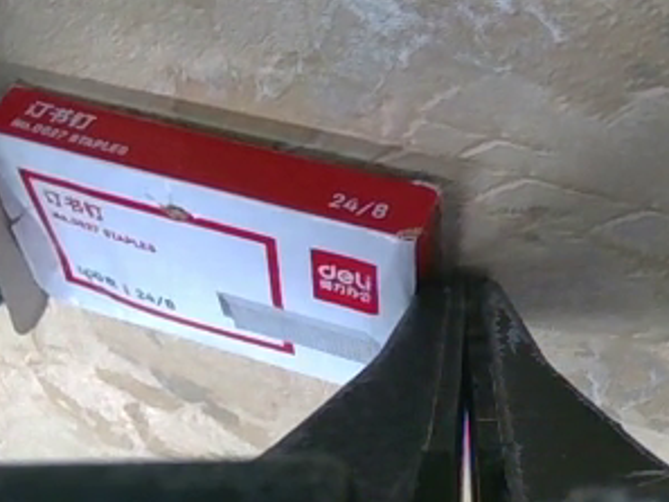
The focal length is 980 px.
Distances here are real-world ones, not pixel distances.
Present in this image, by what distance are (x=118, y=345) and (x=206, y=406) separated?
21mm

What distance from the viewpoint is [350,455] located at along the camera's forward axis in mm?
84

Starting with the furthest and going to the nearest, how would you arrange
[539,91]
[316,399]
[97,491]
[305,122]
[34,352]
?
[34,352], [316,399], [305,122], [539,91], [97,491]

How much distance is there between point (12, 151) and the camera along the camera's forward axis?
5.91 inches

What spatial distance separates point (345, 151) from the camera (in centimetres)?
13.8

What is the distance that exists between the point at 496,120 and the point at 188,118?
0.156 feet

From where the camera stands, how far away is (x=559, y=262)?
137mm

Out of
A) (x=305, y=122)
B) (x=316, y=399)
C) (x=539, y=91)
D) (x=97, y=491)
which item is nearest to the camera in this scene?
(x=97, y=491)

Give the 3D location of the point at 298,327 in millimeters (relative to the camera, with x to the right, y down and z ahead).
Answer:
(-5, 11, 151)

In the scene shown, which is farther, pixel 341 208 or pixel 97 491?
pixel 341 208

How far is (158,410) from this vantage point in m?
0.218

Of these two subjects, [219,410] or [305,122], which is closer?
[305,122]

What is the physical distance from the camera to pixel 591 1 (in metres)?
0.105

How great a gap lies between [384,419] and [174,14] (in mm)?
67

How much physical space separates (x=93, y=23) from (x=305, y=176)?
0.120 ft

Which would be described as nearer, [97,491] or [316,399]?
[97,491]

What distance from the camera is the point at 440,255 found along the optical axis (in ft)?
0.478

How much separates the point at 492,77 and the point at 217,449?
0.422ft

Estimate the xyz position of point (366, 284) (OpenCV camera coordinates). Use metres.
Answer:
(0.005, 0.005, 0.137)

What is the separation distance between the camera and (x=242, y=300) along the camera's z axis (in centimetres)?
15.2

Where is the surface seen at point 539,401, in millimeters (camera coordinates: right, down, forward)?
(20, 15, 94)

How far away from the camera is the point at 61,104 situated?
151mm
